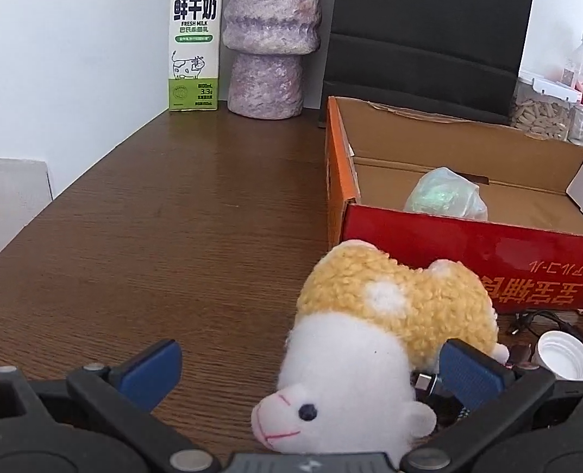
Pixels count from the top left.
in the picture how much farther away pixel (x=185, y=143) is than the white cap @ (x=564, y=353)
0.26 metres
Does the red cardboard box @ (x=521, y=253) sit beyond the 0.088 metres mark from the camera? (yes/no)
yes
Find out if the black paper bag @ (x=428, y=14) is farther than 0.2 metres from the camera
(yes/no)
yes
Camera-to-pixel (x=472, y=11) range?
0.42 metres
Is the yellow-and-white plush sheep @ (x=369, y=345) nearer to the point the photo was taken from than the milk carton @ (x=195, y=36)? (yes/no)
yes
